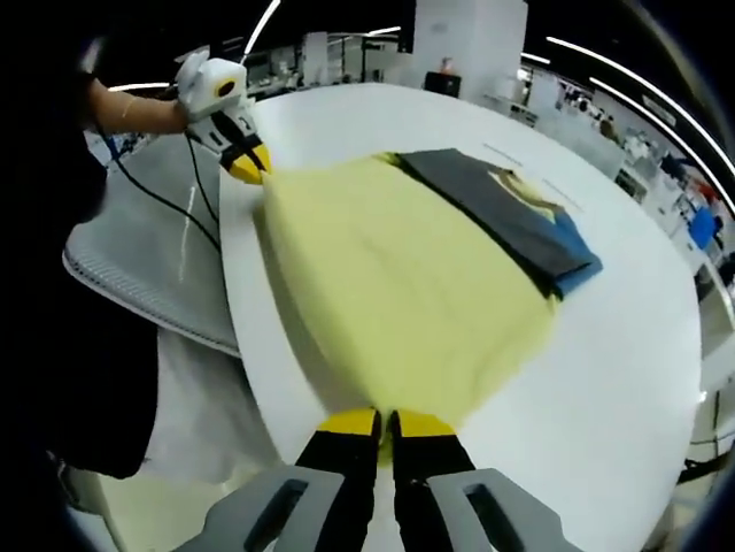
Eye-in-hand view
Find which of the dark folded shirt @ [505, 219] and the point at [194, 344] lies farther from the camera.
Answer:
The dark folded shirt @ [505, 219].
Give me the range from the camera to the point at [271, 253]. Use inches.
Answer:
9.4in.
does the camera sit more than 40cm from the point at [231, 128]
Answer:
No.
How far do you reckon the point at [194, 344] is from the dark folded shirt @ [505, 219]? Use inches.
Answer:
14.9in.
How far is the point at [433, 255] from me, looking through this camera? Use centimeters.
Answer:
22.5cm.
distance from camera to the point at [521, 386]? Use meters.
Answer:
0.154m.
